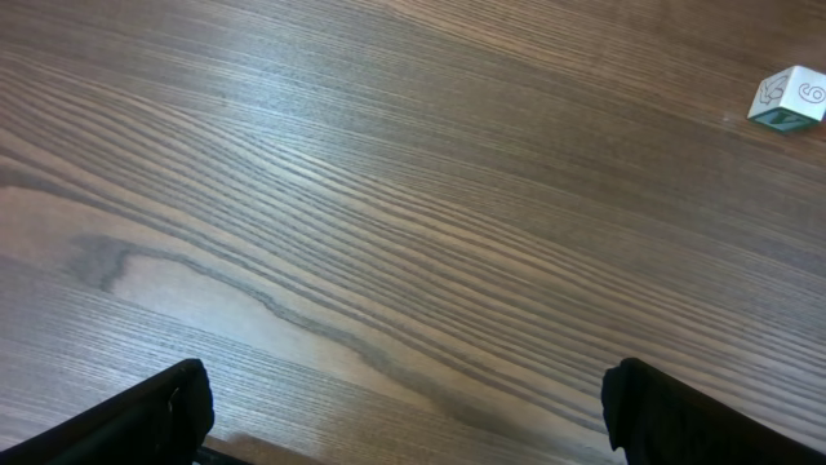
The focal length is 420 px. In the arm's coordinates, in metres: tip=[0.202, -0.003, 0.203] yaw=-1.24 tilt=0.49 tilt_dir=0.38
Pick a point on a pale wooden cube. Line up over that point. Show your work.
Pale wooden cube: pixel (790, 98)
Spot straight below the gripper: (421, 289)
Gap right in the image ≈ 0.248 m
Gap up in the image ≈ 0.133 m
Image right, in the arm's axes = (cos(yaw), sin(yaw)) = (cos(-1.24), sin(-1.24)) = (0.325, -0.946)
Image up, in the arm's axes = (-sin(yaw), cos(yaw)) = (0.946, 0.325)
Move = gap right * image right + gap up * image up = 0.248 * (0.325, -0.946) + 0.133 * (0.946, 0.325) = (0.206, -0.191) m
Goal = tip + move = (0.202, -0.003) + (0.206, -0.191) = (0.408, -0.194) m
Distance to move = sqrt(0.206^2 + (-0.191)^2) = 0.281 m
Already lined up (within 0.02 m)? 0.281 >= 0.02, so no
